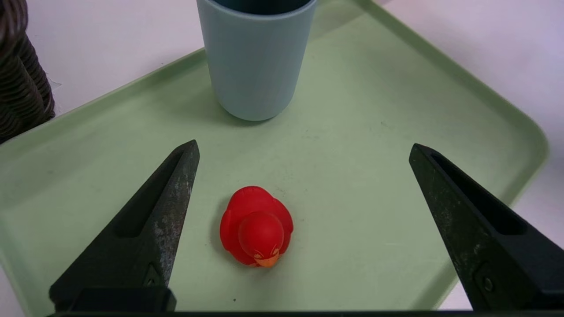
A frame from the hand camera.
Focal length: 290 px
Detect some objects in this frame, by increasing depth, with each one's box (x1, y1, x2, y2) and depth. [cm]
red rubber duck: [220, 186, 293, 267], 15.6 cm
blue-grey cup: [197, 0, 317, 121], 16.0 cm
green tray: [0, 0, 548, 316], 20.3 cm

